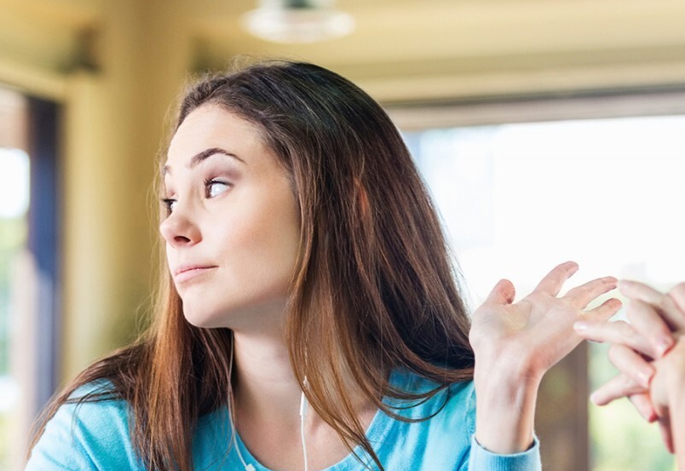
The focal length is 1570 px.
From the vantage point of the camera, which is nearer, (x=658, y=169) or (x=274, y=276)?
(x=274, y=276)

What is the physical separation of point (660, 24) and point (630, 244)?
74cm

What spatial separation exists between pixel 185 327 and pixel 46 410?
0.63 ft

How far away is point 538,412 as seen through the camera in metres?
3.63

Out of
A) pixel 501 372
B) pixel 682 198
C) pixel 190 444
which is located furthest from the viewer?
pixel 682 198

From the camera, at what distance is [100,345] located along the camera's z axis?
5.49 metres

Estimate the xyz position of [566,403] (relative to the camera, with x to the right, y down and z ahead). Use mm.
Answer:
(580, 435, 4032)

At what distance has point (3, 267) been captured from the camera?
5.28m

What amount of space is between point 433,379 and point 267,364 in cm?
19

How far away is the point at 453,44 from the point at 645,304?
172 inches

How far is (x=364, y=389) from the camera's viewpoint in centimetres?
178

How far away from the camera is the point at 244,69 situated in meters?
1.96

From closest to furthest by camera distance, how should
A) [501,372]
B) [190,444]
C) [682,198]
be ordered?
[501,372] < [190,444] < [682,198]

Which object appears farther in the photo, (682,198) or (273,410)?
(682,198)

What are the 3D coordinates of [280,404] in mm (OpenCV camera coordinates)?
(-71, 195, 1806)

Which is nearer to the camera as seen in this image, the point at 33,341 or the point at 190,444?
the point at 190,444

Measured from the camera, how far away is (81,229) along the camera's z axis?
542 cm

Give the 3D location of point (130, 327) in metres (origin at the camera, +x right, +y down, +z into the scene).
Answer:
(-0.73, 0.32, 5.50)

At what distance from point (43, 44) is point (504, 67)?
157cm

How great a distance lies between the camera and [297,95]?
188 cm

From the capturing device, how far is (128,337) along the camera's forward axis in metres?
5.44

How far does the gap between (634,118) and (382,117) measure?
3585mm

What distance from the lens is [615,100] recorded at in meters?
5.37
